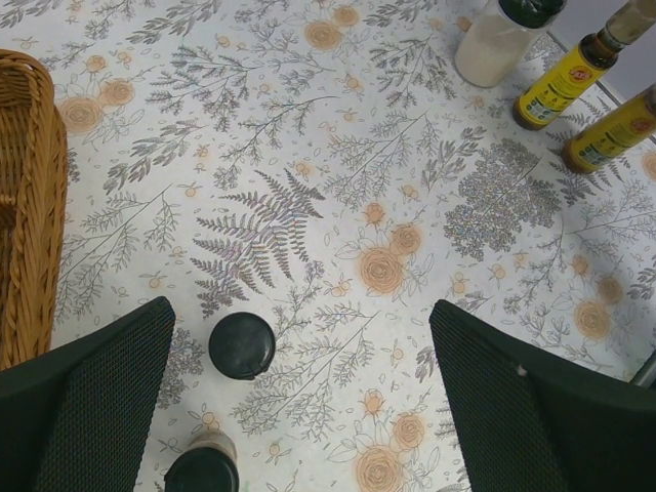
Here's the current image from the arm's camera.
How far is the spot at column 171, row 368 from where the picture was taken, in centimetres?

35.0 centimetres

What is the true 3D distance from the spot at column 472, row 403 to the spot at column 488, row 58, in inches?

17.4 inches

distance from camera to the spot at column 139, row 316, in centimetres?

12.0 centimetres

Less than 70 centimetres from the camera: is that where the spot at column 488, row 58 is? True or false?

true

